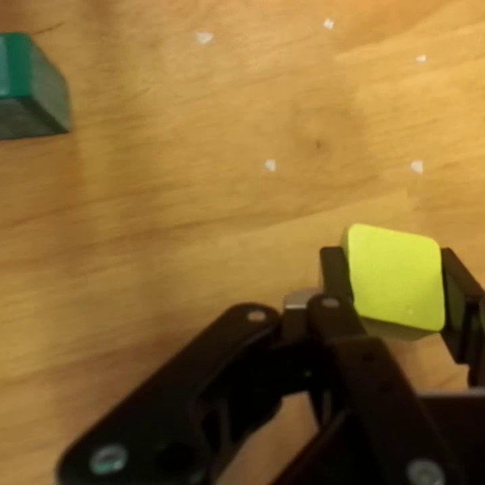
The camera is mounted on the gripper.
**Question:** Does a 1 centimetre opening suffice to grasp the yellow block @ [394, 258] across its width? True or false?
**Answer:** false

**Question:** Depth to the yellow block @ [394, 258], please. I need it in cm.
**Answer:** 16.1

